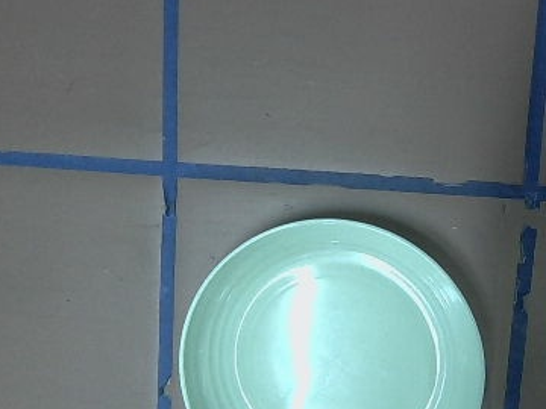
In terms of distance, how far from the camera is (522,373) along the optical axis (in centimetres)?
45.5

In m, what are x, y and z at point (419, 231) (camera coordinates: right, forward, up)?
(0.098, 0.462, -0.018)

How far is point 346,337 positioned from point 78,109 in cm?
24.1

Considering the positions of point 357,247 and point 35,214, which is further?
point 35,214

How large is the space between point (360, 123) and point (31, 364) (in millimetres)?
297

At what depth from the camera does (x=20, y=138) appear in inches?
20.37

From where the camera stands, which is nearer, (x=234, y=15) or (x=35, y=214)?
(x=234, y=15)

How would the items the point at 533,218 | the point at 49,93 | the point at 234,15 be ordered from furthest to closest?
the point at 49,93 > the point at 234,15 > the point at 533,218

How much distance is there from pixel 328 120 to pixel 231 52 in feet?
0.258

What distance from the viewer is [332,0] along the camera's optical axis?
1.519 feet

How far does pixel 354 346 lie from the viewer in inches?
18.64

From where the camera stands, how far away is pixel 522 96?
0.441 metres

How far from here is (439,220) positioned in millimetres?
459

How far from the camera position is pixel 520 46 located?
0.439 metres

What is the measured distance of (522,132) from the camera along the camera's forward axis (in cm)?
44.3

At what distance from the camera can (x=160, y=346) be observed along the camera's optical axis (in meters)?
0.509

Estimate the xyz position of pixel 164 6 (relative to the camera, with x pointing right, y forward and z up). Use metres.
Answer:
(-0.070, 0.487, 0.131)

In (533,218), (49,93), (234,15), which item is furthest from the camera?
(49,93)

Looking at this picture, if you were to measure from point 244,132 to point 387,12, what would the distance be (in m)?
0.122

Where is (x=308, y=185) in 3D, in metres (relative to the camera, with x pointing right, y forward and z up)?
(0.024, 0.476, 0.013)

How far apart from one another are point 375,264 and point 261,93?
13.7 centimetres

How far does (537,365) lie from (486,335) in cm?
4.1

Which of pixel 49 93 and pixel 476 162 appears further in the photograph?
pixel 49 93
